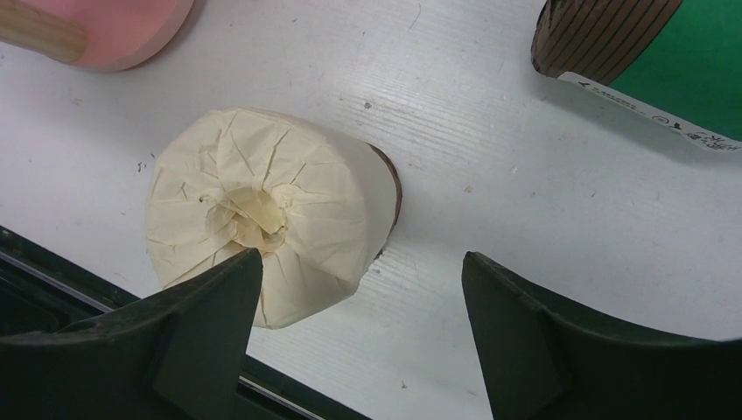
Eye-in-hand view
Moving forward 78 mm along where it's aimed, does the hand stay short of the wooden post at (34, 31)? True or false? True.
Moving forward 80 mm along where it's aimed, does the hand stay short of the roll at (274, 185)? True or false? False.
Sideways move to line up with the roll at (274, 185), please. Left by 40 mm.
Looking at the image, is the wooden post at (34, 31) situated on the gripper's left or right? Left.
